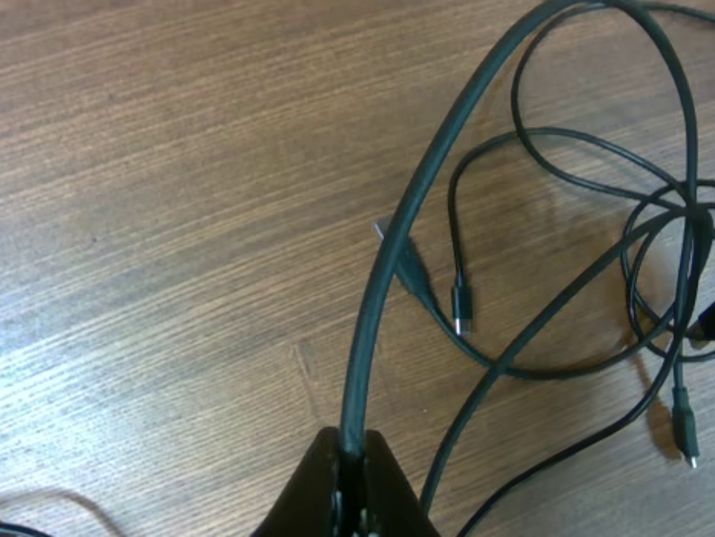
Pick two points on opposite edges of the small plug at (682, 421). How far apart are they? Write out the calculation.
Physical size ≈ 4.0 cm
Edges: (678, 388), (689, 466)
Apparent size = √((689 - 678)² + (466 - 388)²) = 79 px
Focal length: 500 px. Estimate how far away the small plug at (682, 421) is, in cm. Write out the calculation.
Depth = focal length × physical size / apparent size = 500 × 4.0 / 79 = 25.3 cm
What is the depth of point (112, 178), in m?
0.233
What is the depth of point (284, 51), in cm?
25.4
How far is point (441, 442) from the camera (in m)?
0.241
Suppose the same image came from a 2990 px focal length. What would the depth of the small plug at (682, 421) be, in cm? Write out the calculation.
Depth = focal length × physical size / apparent size = 2990 × 4.0 / 79 = 151.4 cm
